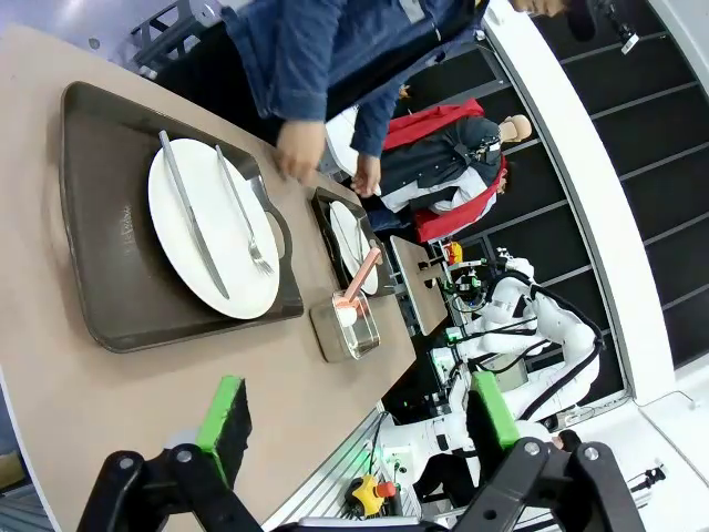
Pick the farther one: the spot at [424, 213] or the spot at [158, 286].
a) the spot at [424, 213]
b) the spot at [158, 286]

a) the spot at [424, 213]

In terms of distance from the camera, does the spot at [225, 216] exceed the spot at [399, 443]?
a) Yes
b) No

b) No

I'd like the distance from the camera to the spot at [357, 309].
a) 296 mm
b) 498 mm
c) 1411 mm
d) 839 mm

d) 839 mm

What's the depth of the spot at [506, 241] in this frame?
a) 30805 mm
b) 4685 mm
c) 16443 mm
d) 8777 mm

b) 4685 mm

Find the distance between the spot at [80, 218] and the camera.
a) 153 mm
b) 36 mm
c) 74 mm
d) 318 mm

d) 318 mm

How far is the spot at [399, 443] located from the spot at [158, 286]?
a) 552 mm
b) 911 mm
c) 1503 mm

b) 911 mm

